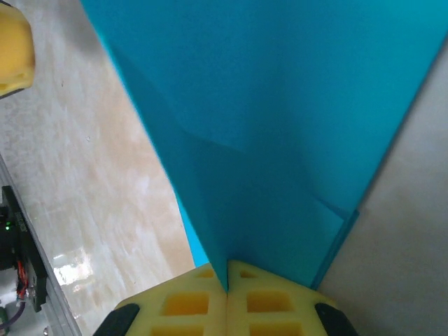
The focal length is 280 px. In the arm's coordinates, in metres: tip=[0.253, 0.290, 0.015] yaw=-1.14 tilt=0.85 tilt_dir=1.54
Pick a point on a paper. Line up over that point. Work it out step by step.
Paper: at (280, 126)
Going straight down, the gripper lands at: (234, 271)
Gap right in the image ≈ 0.023 m
Gap up in the image ≈ 0.049 m
Image right, in the arm's axes = (cos(yaw), sin(yaw)) = (cos(-1.14), sin(-1.14)) = (0.418, -0.909)
Image up, in the arm's axes = (-sin(yaw), cos(yaw)) = (0.909, 0.418)
Move = gap right × image right + gap up × image up = 0.023 × (0.418, -0.909) + 0.049 × (0.909, 0.418) = (0.054, 0.000) m
Target = tip + move = (0.253, 0.290) + (0.054, 0.000) = (0.307, 0.290) m
Length of the move = √(0.054² + 0.000²) = 0.054 m
Lined up before moving (within 0.02 m)? 0.054 ≥ 0.02, so no
